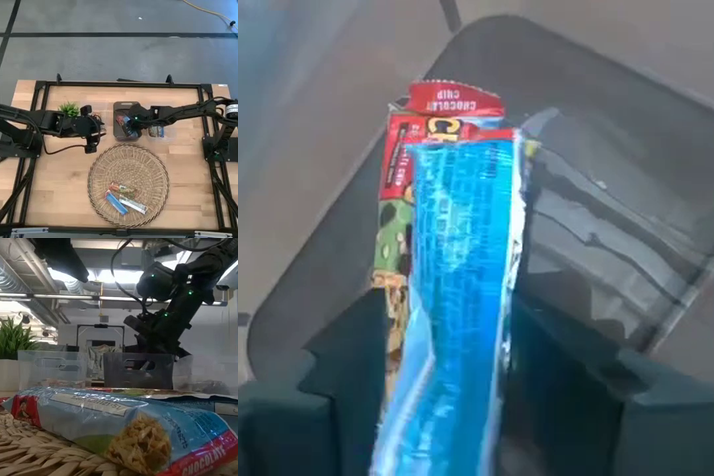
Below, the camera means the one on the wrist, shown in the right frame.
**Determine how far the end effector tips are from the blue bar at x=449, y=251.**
16 mm.

